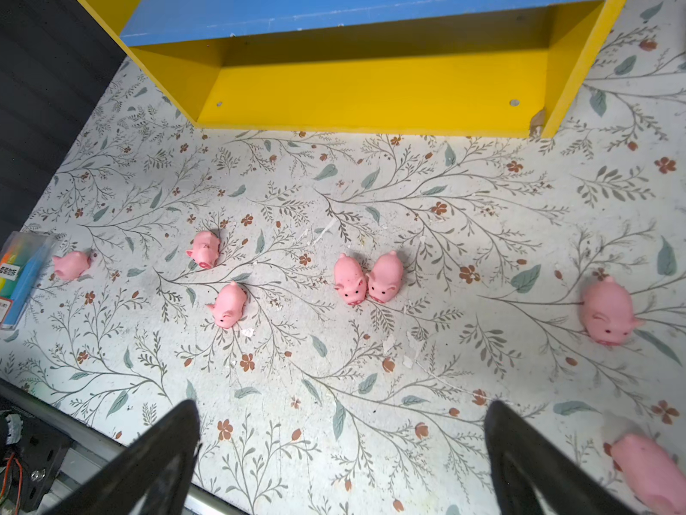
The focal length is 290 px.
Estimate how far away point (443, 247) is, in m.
0.304
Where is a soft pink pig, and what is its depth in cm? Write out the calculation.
Position in the image: (387, 272)
Edges: (373, 298), (398, 258)
Size in pixels = √((398 - 373)² + (298 - 258)²) = 47 px
True size ≈ 4.5 cm
Distance from the camera = focal length · true size / size in pixels = 290 · 4.5 / 47 = 27.8 cm
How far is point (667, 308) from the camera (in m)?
0.238
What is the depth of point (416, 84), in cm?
37.5
